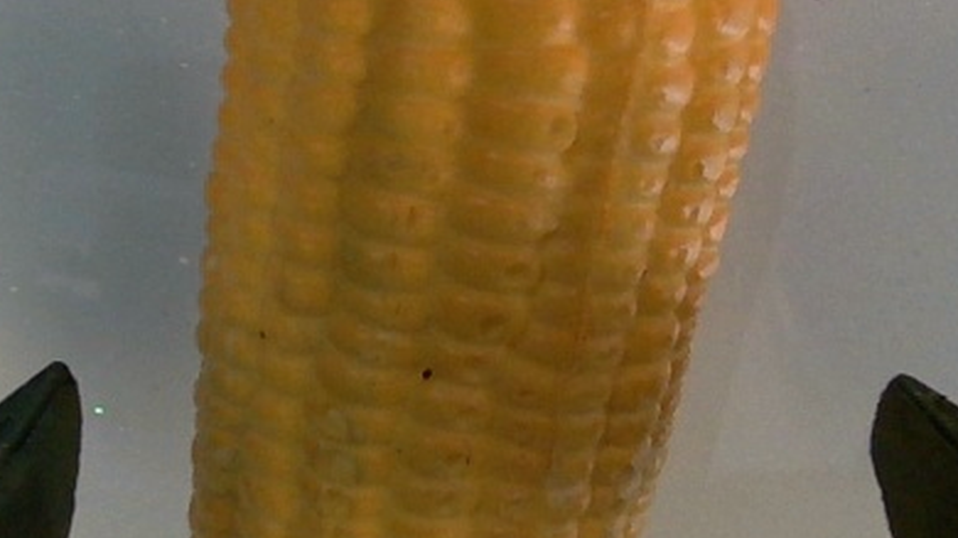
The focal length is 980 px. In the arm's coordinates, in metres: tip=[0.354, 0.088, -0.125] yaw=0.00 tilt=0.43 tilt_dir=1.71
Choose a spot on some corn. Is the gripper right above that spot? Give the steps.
Corn: pixel (470, 227)
Where the gripper would land: (472, 405)
Gap right in the image ~ -0.001 m
Gap up in the image ~ 0.021 m
Image right, in the arm's axes = (cos(yaw), sin(yaw)) = (cos(0.00), sin(0.00)) = (1.000, 0.000)
Image up, in the arm's axes = (-sin(yaw), cos(yaw)) = (0.000, 1.000)
Move = gap right * image right + gap up * image up = -0.001 * (1.000, 0.000) + 0.021 * (0.000, 1.000) = (-0.001, 0.021) m
New position = tip + move = (0.354, 0.088) + (-0.001, 0.021) = (0.353, 0.109) m
Length of the move = sqrt((-0.001)**2 + 0.021**2) = 0.021 m
Lined up (within 0.02 m)? 0.021 >= 0.02, so no
